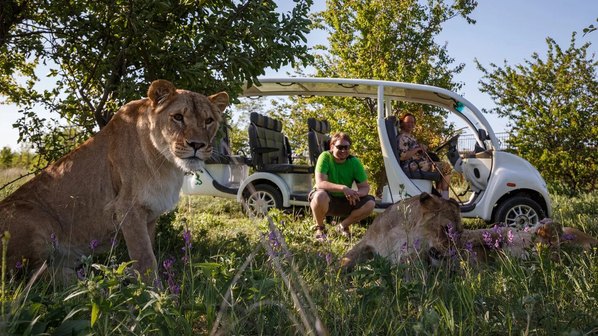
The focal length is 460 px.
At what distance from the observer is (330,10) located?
16.1 m

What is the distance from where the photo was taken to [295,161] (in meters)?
17.5

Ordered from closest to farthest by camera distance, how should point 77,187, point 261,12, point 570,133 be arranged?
point 77,187, point 261,12, point 570,133

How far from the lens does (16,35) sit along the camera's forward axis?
4.36 meters

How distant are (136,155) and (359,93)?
18.5ft

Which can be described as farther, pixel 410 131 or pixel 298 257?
pixel 410 131

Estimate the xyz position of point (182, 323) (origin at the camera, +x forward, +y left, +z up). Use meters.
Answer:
(2.02, 0.51, -0.67)

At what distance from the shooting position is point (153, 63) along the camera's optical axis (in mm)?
4401

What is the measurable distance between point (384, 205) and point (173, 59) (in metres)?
4.00

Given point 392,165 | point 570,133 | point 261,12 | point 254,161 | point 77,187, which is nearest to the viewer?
point 77,187

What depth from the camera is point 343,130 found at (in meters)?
14.0

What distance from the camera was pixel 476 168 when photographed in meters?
7.09

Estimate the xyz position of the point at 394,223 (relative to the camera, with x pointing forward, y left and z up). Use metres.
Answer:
(3.54, -0.73, -0.43)

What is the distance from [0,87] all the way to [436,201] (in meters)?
4.68

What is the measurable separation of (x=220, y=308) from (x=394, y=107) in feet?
40.8

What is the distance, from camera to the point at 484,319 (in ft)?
7.19

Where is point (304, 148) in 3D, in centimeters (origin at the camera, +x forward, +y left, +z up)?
(1600, -21, 69)

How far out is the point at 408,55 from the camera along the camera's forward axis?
15285 mm

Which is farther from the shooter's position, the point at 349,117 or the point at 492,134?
the point at 349,117

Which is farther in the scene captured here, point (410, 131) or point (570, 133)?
point (570, 133)

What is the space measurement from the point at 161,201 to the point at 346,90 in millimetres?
5589

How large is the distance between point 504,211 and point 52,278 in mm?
5712

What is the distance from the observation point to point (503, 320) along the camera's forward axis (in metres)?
2.19
